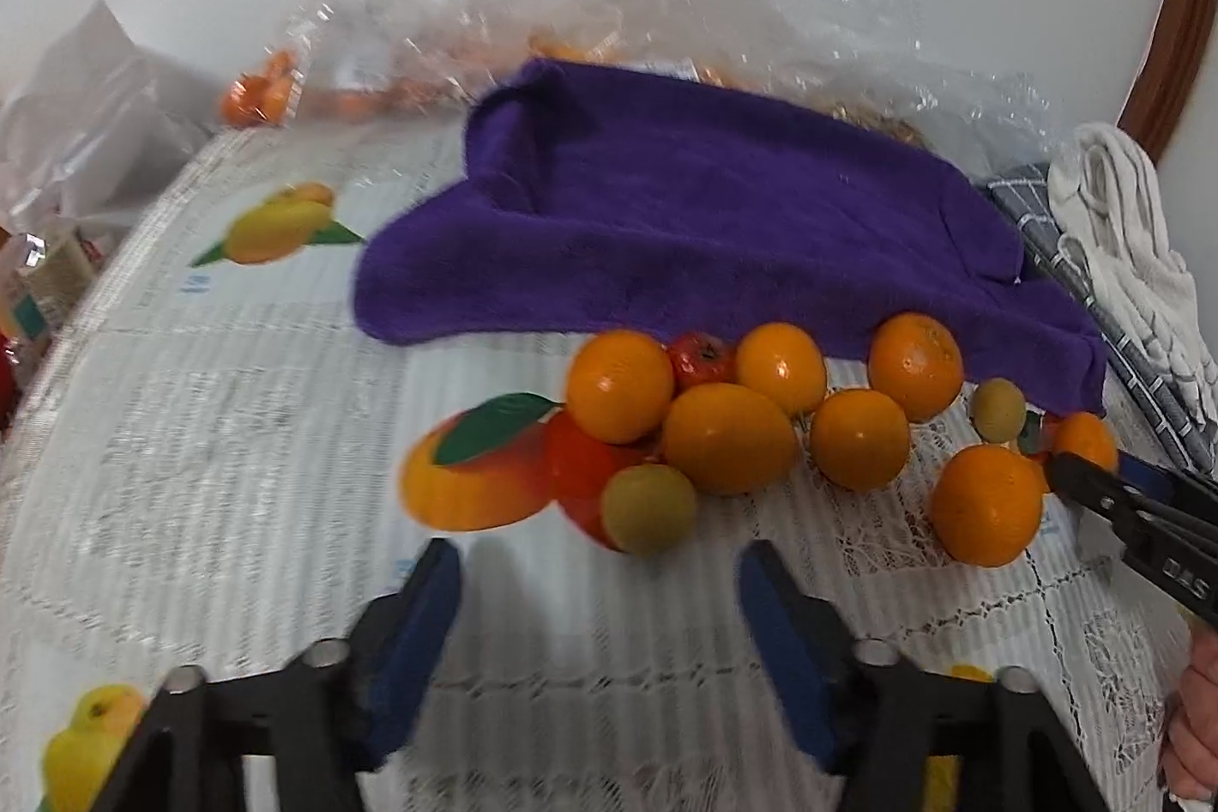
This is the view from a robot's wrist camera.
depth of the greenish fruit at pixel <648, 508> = 13 centimeters
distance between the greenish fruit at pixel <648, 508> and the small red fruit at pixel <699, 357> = 5 centimeters
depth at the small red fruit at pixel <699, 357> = 16 centimeters
